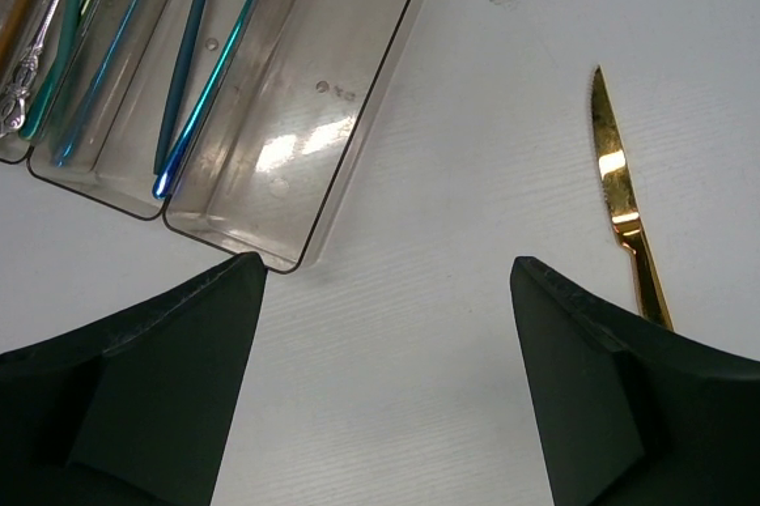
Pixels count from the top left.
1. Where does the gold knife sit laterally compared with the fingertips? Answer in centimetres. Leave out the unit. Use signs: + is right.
14.5
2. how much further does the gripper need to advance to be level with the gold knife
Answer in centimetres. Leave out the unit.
13.2
